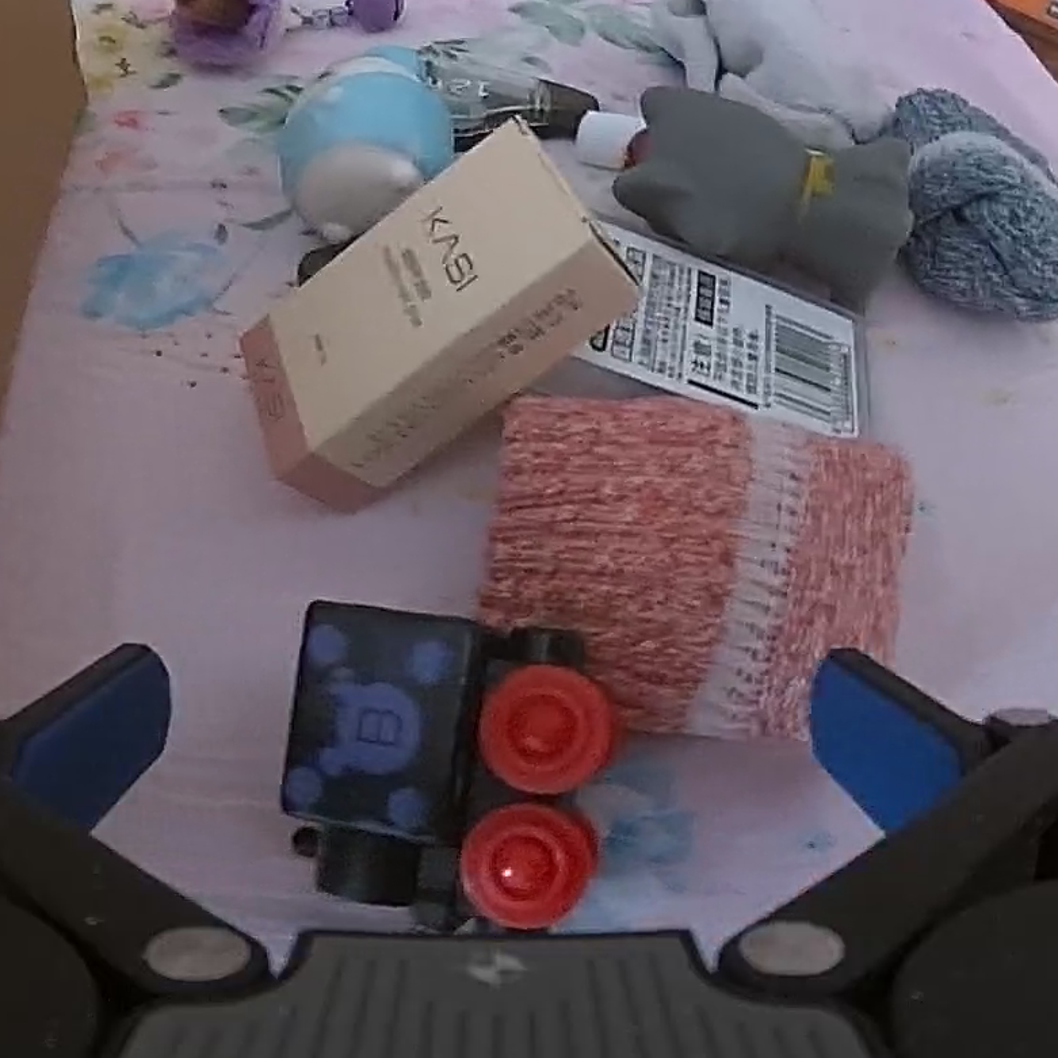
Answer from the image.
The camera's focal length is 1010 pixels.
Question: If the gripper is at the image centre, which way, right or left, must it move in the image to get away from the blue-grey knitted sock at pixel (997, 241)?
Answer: Left

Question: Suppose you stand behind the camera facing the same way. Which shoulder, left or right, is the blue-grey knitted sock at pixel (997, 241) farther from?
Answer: Left

